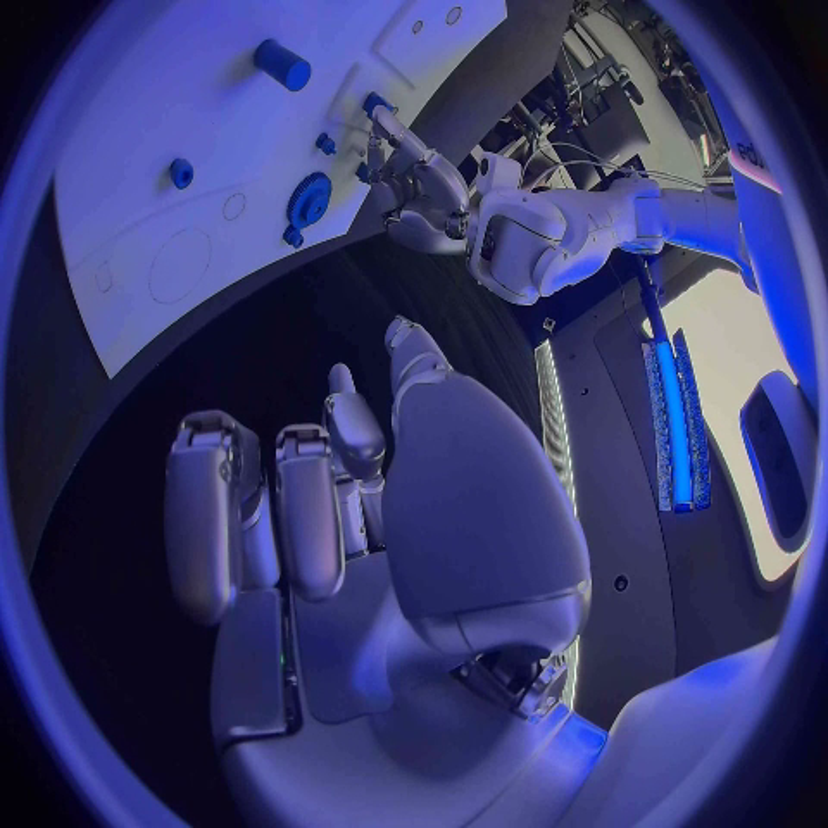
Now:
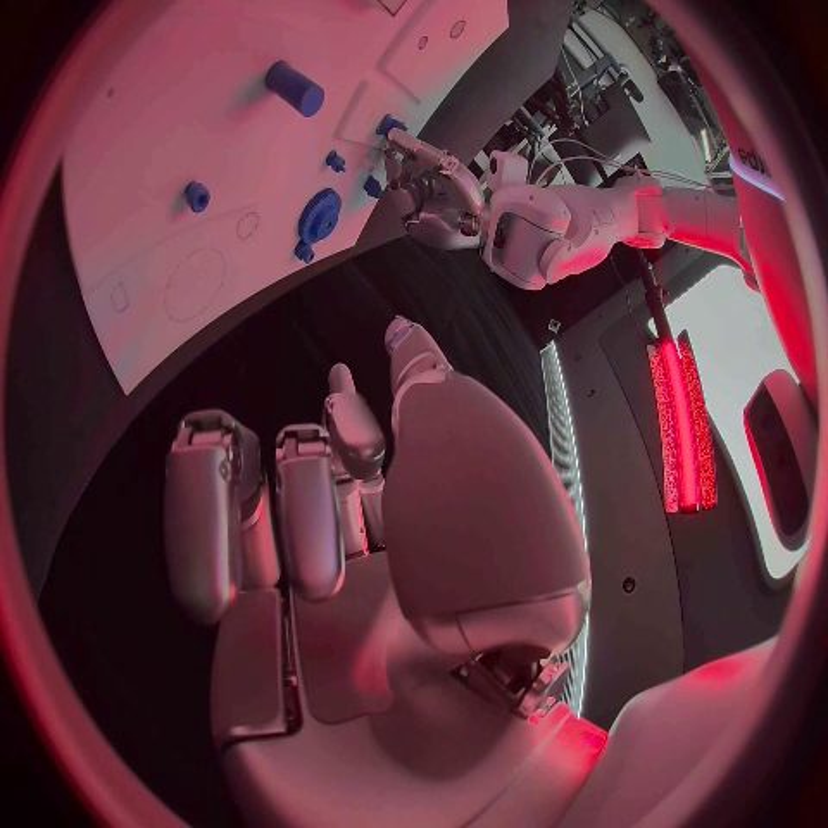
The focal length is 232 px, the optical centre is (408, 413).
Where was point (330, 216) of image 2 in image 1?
[320, 200]
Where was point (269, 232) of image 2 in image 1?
[258, 214]
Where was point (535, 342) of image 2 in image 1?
[530, 339]
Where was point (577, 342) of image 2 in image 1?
[571, 341]
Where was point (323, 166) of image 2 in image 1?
[313, 148]
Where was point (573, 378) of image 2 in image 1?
[567, 377]
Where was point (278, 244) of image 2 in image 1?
[267, 227]
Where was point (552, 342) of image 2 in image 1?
[547, 341]
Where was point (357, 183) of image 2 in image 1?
[349, 168]
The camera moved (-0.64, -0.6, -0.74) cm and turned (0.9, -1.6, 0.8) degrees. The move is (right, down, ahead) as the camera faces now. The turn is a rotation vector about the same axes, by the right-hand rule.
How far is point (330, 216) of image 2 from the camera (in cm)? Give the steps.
Match in image 1: (320, 200)
Lens distortion: too large to triangulate
Depth ~ 22.4 cm
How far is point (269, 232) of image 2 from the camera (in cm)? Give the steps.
Match in image 1: (258, 214)
Lens distortion: too large to triangulate
Depth ~ 18.1 cm
